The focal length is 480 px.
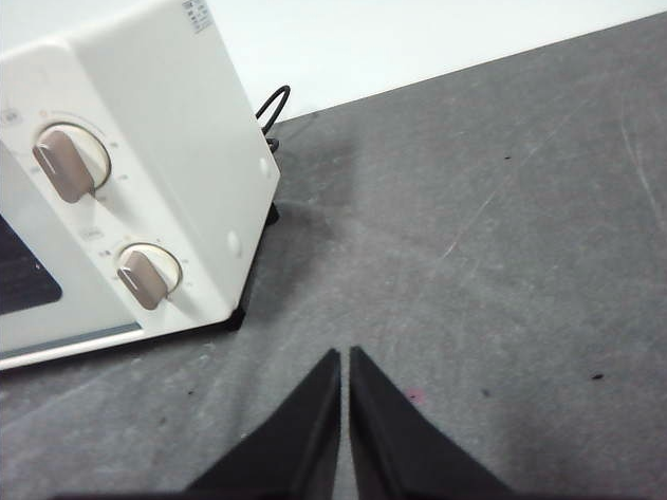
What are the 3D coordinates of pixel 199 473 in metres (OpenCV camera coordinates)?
(-0.071, 0.118, 0.255)

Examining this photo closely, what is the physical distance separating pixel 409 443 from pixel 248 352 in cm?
25.4

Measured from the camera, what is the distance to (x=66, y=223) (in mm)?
273

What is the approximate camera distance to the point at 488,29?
0.618 m

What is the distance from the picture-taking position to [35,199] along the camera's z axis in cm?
26.7

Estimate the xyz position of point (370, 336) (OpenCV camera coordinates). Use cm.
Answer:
(2.3, 5.4, 29.8)

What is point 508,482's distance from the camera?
20.2cm

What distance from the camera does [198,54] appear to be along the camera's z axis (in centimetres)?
34.5

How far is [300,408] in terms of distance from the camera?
0.293 ft

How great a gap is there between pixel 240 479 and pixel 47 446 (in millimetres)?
305

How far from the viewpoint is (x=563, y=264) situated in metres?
0.296

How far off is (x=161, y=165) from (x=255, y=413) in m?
0.150

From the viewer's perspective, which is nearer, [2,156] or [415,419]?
[415,419]

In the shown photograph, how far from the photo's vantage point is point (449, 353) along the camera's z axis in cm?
26.8

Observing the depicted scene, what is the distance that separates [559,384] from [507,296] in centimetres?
6.8

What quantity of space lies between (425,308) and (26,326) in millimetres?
270

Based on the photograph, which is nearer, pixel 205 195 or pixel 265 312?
pixel 205 195

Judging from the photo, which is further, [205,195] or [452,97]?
[452,97]

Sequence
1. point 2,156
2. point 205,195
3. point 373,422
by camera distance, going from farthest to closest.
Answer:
point 205,195 > point 2,156 > point 373,422

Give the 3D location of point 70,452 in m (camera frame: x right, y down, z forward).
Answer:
(-0.161, 0.124, 0.296)

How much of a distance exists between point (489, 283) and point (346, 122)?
1.272 ft

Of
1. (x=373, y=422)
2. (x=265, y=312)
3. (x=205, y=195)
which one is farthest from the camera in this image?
(x=265, y=312)

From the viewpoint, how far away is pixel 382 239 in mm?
380
